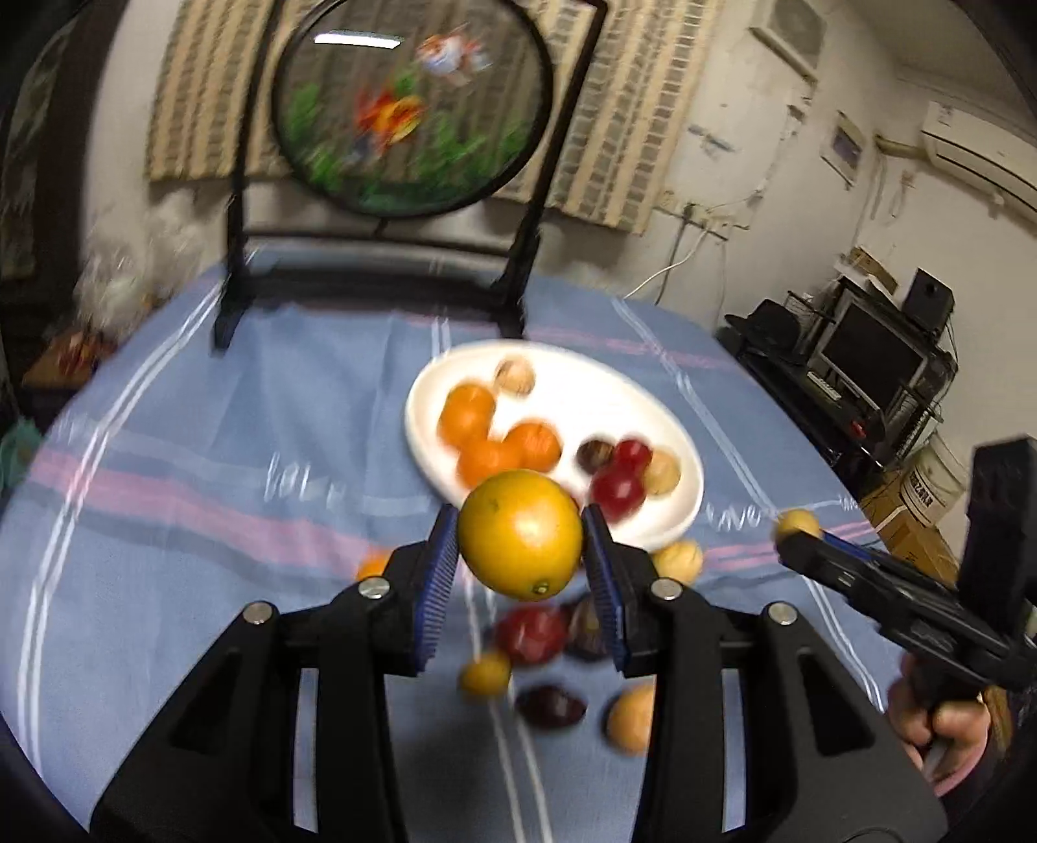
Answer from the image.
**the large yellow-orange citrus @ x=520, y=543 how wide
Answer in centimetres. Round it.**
about 4 centimetres

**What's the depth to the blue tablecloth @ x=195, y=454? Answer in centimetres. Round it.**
about 22 centimetres

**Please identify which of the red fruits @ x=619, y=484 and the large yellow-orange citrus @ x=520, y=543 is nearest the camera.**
the large yellow-orange citrus

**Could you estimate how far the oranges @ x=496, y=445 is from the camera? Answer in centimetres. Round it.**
about 26 centimetres

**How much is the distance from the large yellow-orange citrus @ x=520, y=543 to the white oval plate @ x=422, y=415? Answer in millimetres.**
about 211 millimetres

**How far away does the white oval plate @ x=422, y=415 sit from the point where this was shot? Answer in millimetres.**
about 298 millimetres

